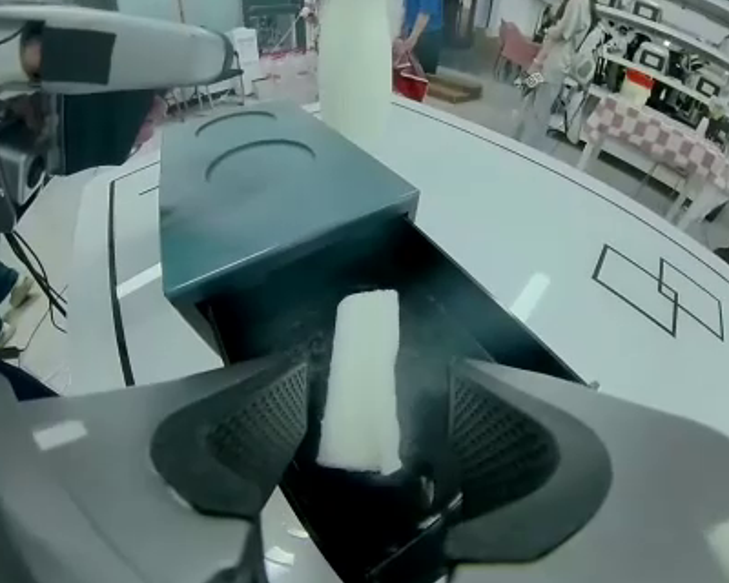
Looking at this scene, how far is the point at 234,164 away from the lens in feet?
0.589

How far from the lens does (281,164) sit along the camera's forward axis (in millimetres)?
179

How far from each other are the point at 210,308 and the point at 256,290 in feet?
0.081

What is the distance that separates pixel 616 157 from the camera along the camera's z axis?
2.076 metres

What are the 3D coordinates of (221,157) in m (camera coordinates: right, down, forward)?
(-0.116, -0.101, 0.187)

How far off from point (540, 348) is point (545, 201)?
23.6 cm

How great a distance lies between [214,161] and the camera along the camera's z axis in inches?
7.22

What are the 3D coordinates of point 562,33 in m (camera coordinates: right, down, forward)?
(1.200, -1.482, 0.938)

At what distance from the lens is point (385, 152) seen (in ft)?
1.097

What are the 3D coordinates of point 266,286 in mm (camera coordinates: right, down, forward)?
(-52, -1, 145)

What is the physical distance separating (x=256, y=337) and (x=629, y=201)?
477 millimetres

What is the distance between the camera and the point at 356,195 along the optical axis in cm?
15.7

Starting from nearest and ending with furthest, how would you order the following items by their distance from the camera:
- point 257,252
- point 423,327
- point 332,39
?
point 257,252 < point 423,327 < point 332,39

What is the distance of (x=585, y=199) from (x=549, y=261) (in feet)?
0.504

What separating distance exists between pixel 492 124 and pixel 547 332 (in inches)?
120.02

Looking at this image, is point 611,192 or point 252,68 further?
point 252,68

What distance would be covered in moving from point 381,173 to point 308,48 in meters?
4.888

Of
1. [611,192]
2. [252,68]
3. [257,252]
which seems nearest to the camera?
[257,252]

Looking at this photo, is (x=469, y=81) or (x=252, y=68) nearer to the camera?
(x=252, y=68)

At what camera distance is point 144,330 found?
0.180 metres

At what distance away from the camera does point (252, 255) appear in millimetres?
127

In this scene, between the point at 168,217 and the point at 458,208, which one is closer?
the point at 168,217

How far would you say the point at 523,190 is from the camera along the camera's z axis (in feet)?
0.942
